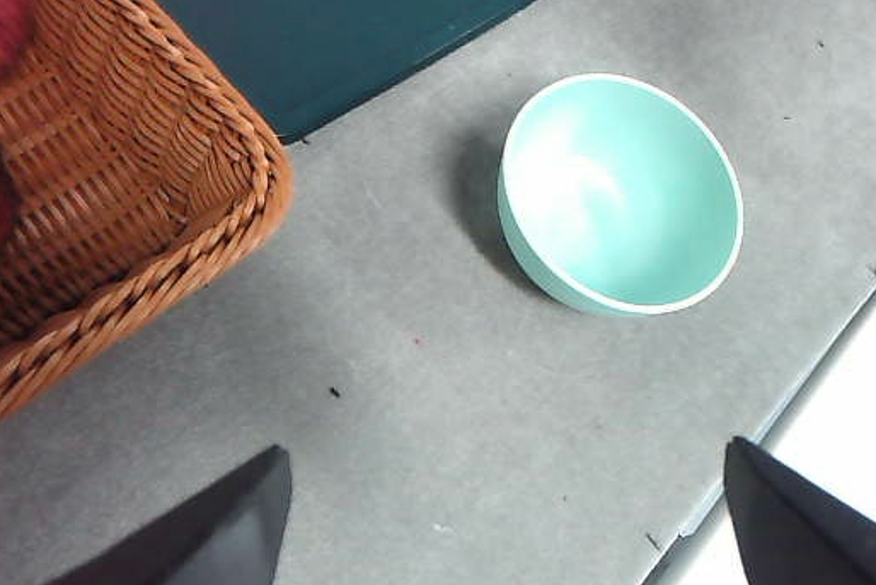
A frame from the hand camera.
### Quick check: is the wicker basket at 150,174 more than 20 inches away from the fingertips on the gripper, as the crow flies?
no

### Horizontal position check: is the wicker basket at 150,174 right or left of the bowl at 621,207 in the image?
left

